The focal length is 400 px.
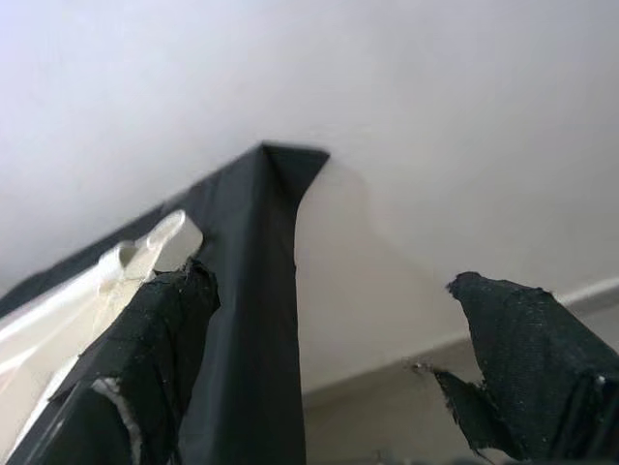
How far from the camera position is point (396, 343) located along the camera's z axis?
36.72 inches

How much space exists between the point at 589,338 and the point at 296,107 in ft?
1.789

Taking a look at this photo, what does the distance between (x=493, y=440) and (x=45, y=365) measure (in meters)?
0.431

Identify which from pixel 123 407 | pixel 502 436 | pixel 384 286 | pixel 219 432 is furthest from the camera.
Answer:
pixel 384 286

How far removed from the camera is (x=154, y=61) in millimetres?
527

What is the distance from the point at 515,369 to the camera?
79 mm

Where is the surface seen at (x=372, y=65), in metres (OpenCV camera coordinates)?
(0.084, -0.233, 0.540)

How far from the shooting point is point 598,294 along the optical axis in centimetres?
84.0

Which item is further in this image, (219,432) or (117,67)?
(117,67)

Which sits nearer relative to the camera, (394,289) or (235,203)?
(235,203)

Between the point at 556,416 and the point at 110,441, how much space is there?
7.3 cm

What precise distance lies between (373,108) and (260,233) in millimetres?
286

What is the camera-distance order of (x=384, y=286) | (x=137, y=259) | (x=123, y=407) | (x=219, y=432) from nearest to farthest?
(x=123, y=407) → (x=219, y=432) → (x=137, y=259) → (x=384, y=286)

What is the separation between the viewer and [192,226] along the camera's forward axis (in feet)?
1.420

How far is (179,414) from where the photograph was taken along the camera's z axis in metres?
0.077

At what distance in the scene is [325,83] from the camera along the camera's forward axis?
0.551m

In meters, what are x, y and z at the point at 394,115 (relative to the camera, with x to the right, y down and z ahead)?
(0.122, -0.177, 0.585)

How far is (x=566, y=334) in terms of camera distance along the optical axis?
69mm

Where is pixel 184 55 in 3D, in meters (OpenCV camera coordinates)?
(-0.171, -0.240, 0.524)

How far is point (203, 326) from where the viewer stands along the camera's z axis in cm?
9.5

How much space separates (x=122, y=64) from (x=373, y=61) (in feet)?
1.117

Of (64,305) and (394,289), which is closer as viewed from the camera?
(64,305)

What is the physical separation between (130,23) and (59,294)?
0.348m
